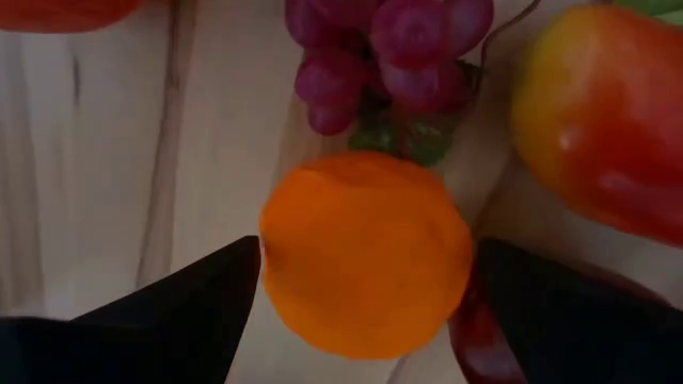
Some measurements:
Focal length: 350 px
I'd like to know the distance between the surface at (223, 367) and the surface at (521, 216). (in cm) My estimate is 12.7 cm.
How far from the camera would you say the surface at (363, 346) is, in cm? Somewhere near 10.3 cm.
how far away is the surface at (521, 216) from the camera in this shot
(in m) 0.146 m, roughly.
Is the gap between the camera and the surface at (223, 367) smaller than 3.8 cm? no
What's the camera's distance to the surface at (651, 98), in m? 0.082 m, roughly.
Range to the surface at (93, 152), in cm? Around 14.7 cm.
